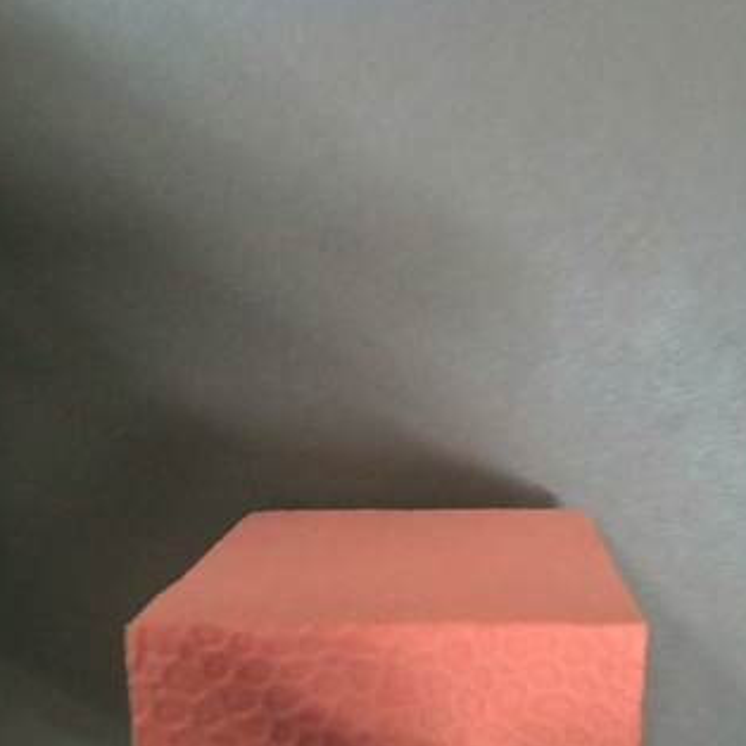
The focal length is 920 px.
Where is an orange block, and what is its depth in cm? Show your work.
Position in the image: (388, 699)
Edges: (134, 742), (637, 742)
Size in pixels = 637 - 134 = 503 px
True size ≈ 5.7 cm
Distance from the camera = focal length × true size / size in pixels = 920 × 5.7 / 503 = 10.4 cm
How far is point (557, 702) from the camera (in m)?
0.103
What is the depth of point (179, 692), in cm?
10.1
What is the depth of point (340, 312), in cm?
16.5
